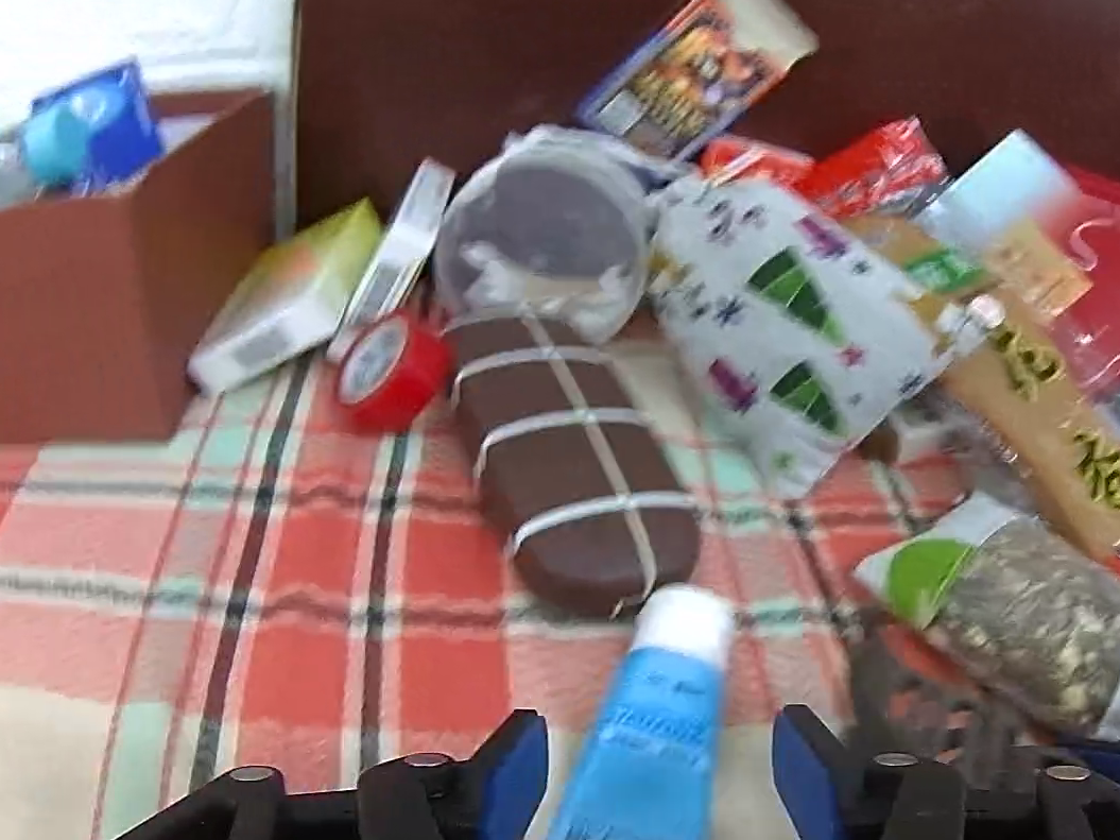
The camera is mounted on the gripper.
Query: Check which of the blue tube at (x=648, y=771) and the blue packet at (x=101, y=112) is farther from the camera.
Result: The blue packet.
Query: Can I get the width of the red tape roll at (x=394, y=362) in mm?
Result: About 48 mm.
Query: How far off is the red tape roll at (x=394, y=362) from whoever took this picture in mm?
Result: About 274 mm.
Query: How much is the distance from the plaid cloth at (x=48, y=579) to the seed packet at (x=1005, y=602) in mm?
Result: About 327 mm.
